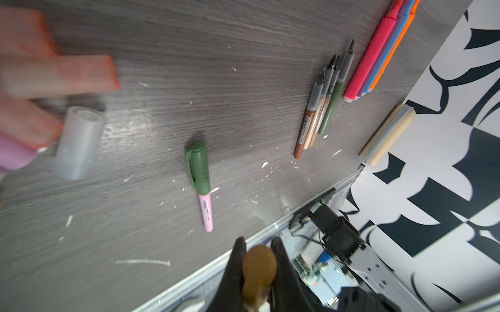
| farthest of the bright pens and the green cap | the bright pens |
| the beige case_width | 2.2 in |
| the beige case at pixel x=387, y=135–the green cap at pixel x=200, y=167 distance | 20.7 in |
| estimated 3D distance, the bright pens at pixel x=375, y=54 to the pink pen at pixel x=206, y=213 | 11.1 in |
